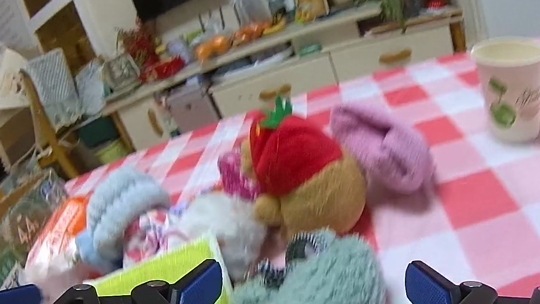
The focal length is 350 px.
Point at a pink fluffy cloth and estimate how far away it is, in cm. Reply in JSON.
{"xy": [392, 151], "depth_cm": 21.9}
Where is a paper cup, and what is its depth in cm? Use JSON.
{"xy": [510, 65], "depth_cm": 21.4}
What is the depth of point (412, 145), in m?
0.217
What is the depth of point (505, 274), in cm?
16.9
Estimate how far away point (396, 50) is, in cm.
125.1
